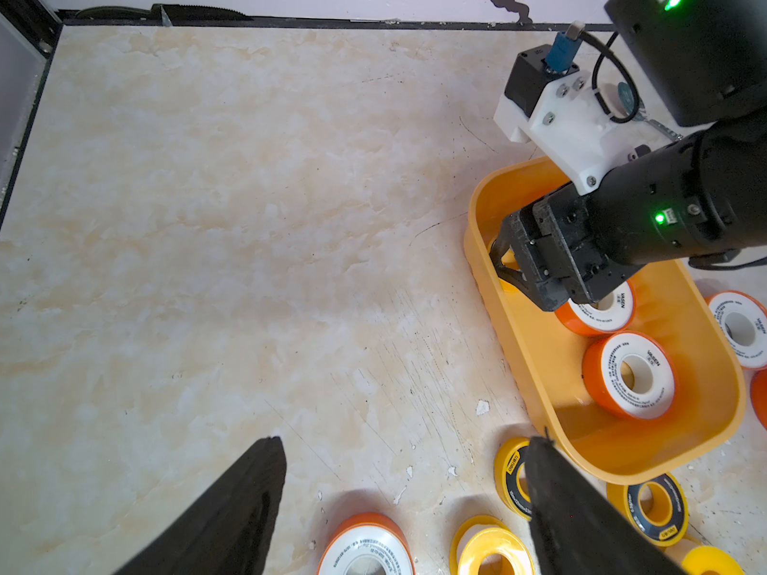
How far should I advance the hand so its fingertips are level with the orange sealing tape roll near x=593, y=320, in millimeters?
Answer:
177
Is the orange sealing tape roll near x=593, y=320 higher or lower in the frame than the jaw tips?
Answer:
higher
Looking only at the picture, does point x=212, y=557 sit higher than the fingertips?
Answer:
no
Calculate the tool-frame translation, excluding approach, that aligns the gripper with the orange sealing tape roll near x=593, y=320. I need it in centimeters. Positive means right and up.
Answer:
(17.5, -7.4)
